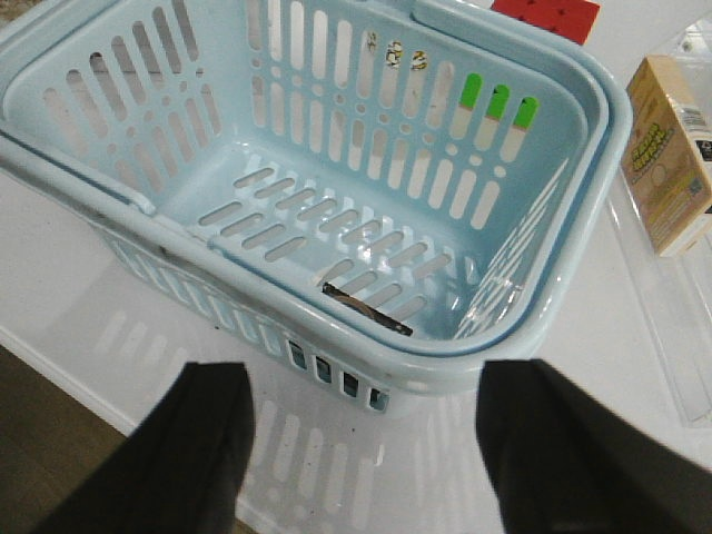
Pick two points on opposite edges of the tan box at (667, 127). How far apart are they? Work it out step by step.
Real span ~ 17.1 cm
Edges: (667, 57), (667, 255)
Apparent span = 255 - 57 = 198 px
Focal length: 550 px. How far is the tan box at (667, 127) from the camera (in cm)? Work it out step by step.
Distance from the camera = focal length * real span / apparent span = 550 * 17.1 / 198 = 47.5 cm
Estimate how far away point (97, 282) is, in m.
0.426
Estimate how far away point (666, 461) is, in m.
0.073
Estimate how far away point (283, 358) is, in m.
0.379
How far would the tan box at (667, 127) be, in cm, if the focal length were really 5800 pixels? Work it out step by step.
Distance from the camera = focal length * real span / apparent span = 5800 * 17.1 / 198 = 500.9 cm
